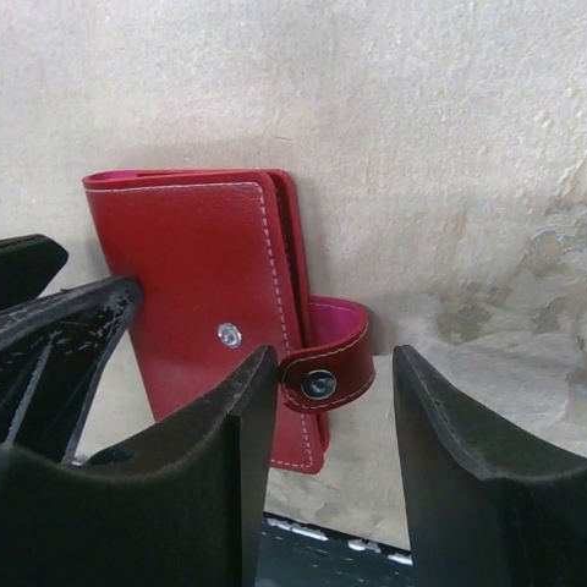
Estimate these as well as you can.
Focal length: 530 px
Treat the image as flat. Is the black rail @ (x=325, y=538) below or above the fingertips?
below
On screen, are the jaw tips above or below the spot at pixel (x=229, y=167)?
below
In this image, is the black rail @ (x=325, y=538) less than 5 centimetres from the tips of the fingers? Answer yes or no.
no
